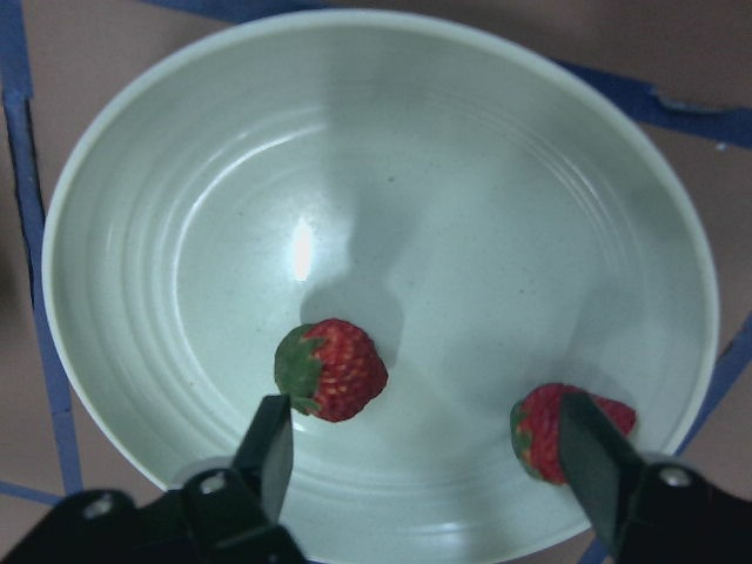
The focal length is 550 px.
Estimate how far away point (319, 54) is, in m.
0.126
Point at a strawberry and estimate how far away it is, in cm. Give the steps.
Location: (330, 369)
Edges: (295, 329), (362, 408)
Apparent size = √((362 - 295)² + (408 - 329)²) = 104 px
Real size ≈ 3.2 cm
Depth = focal length × real size / apparent size = 550 × 3.2 / 104 = 16.9 cm
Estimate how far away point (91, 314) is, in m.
0.174
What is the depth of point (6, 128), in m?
0.165
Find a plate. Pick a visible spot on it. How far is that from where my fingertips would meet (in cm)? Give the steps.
Where the fingertips would meet: pixel (425, 413), depth ≈ 15.9 cm
Plate: pixel (401, 175), depth ≈ 15.2 cm
Ahead = object depth - fingertip depth = 15.2 - 15.9 = -0.7 cm
Right of the fingertips ≈ -0.7 cm
Down from the fingertips ≈ -6.8 cm
Distance = √(ahead² + right² + down²) = √((-0.7)² + (-0.7)² + (-6.8)²) = 6.9 cm
